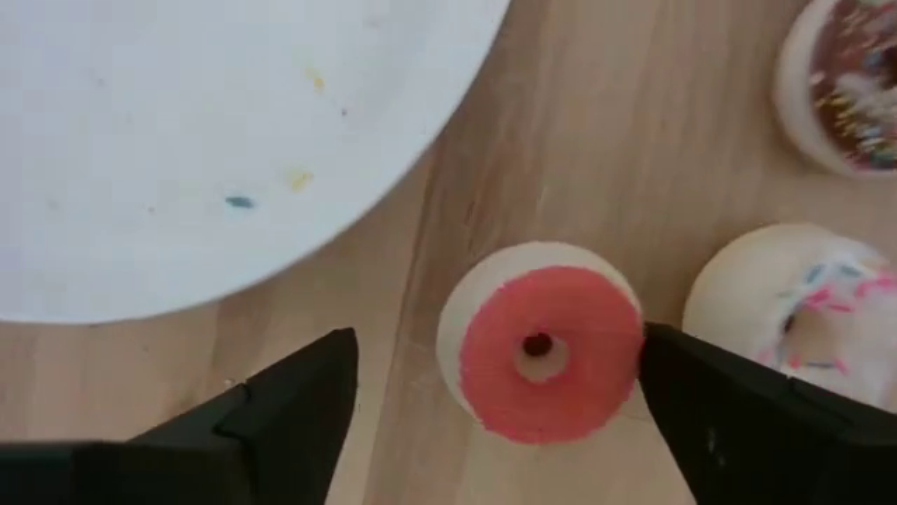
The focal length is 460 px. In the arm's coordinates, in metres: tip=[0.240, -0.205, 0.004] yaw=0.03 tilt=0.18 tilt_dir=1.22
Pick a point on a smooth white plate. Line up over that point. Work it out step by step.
Smooth white plate: at (185, 104)
Spot straight below the gripper: (494, 336)
Gap right in the image ≈ -0.070 m
Gap up in the image ≈ 0.054 m
Image right, in the arm's axes = (cos(yaw), sin(yaw)) = (cos(0.03), sin(0.03)) = (1.000, 0.030)
Image up, in the arm's axes = (-sin(yaw), cos(yaw)) = (-0.030, 1.000)
Move = gap right × image right + gap up × image up = -0.070 × (1.000, 0.030) + 0.054 × (-0.030, 1.000) = (-0.072, 0.052) m
Target = tip + move = (0.240, -0.205) + (-0.072, 0.052) = (0.168, -0.153) m
Distance to move = √((-0.072)² + 0.052²) = 0.089 m
Lined up to begin with (within 0.02 m)? 0.089 ≥ 0.02, so no
